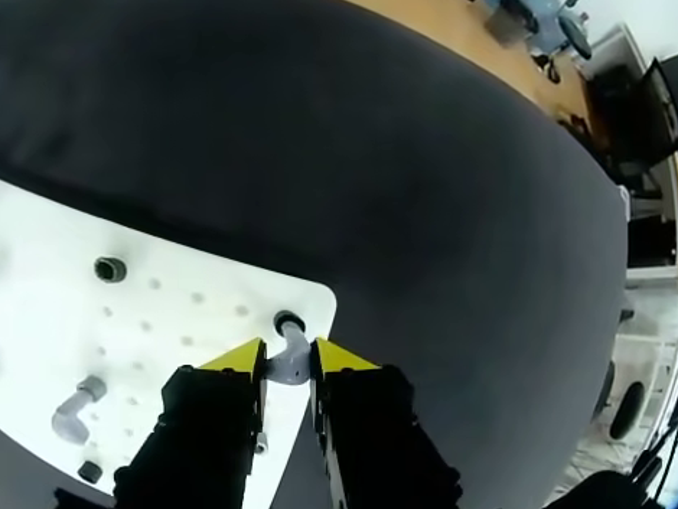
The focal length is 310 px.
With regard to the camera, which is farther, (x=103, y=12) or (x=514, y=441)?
(x=514, y=441)

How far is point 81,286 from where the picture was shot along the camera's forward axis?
103 millimetres

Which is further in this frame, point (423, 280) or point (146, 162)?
point (423, 280)

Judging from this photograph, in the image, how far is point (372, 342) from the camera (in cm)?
14.9

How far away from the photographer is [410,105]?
161 mm

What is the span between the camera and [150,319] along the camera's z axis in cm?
11.3

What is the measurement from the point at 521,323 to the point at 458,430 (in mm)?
83

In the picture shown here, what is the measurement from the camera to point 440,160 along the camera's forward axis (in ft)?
0.542

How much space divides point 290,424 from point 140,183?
0.136 metres

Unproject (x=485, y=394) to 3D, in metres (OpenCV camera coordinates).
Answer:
(0.100, 0.094, 0.172)

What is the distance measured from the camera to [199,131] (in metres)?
0.127

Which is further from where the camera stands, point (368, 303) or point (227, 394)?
point (368, 303)

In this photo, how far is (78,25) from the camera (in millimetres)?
100

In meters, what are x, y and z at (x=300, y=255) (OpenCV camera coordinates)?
(-0.017, 0.001, 0.140)

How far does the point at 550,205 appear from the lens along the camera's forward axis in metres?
0.198

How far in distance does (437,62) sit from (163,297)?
215mm

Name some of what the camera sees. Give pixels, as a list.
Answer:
- grey earbud (283, 353)

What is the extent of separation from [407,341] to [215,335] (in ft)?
0.313
